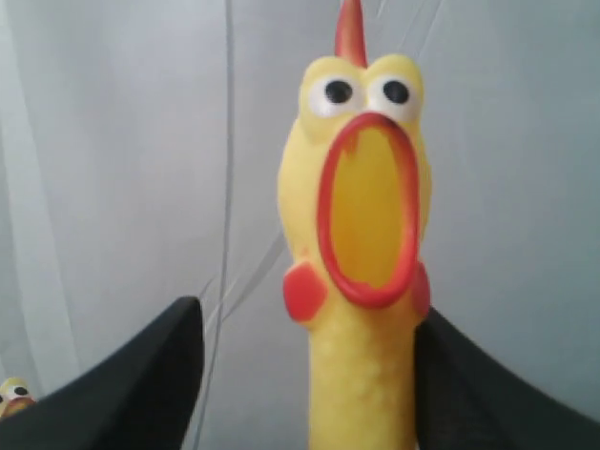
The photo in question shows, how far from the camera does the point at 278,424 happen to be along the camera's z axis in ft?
1.414

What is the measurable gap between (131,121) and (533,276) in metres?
0.388

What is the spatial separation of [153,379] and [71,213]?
1.008 feet

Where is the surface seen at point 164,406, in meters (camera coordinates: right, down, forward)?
(-0.026, 0.035, 0.092)

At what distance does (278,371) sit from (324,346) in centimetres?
33.3

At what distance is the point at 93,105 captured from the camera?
1.109 feet

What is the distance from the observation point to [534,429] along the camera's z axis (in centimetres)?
6.6

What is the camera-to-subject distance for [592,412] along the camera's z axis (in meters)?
0.509

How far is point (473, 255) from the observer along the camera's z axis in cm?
44.0

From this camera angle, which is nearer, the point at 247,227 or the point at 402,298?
the point at 402,298

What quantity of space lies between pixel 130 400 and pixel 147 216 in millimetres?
307

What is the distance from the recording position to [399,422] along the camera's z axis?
0.344ft

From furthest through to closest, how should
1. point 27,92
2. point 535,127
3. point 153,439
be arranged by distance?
point 535,127, point 27,92, point 153,439

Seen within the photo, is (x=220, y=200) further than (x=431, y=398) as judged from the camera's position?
Yes

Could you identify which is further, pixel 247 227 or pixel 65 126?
pixel 247 227

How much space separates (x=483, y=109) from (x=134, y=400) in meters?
0.408

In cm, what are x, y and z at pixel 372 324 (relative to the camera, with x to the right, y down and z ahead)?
(1.5, 2.1, 10.1)

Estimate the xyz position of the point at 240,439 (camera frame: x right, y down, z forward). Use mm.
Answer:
(-52, 188, 426)

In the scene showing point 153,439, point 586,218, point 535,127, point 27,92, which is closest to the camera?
point 153,439

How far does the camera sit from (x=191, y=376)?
10.8cm

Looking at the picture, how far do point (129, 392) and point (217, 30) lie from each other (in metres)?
0.323

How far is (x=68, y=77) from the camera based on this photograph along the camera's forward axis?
1.086 ft

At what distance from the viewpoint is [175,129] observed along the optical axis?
1.161 feet
